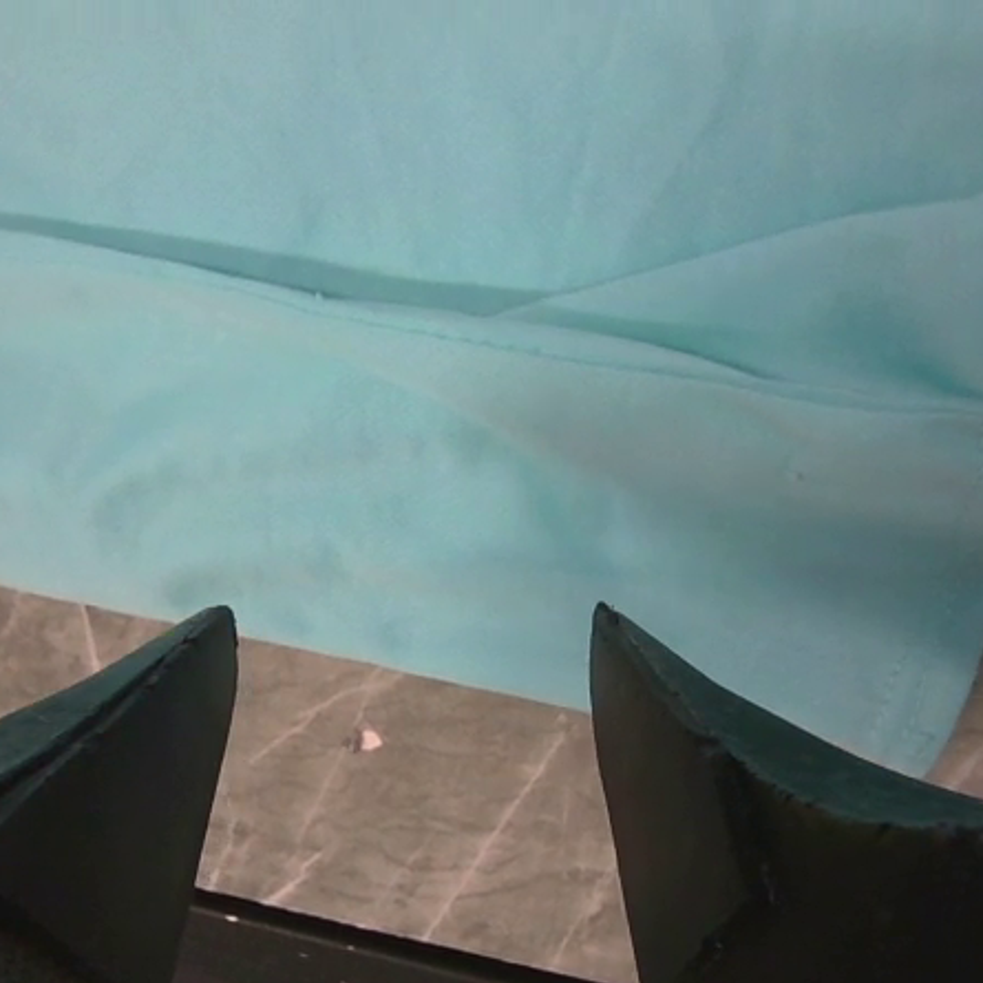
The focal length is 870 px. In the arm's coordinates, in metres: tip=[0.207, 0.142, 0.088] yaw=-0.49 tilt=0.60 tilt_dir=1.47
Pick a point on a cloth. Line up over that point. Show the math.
Cloth: pixel (400, 330)
Where the gripper would land: (501, 501)
Offset right in the image ≈ -0.026 m
Offset up in the image ≈ 0.043 m
Image right, in the arm's axes = (cos(yaw), sin(yaw)) = (cos(-0.49), sin(-0.49)) = (0.882, -0.471)
Image up, in the arm's axes = (-sin(yaw), cos(yaw)) = (0.471, 0.882)
Move = offset right × image right + offset up × image up = -0.026 × (0.882, -0.471) + 0.043 × (0.471, 0.882) = (-0.003, 0.050) m
Goal = tip + move = (0.207, 0.142) + (-0.003, 0.050) = (0.204, 0.192) m
Distance to move = √((-0.003)² + 0.050²) = 0.050 m
Already lined up (within 0.02 m)? 0.050 ≥ 0.02, so no
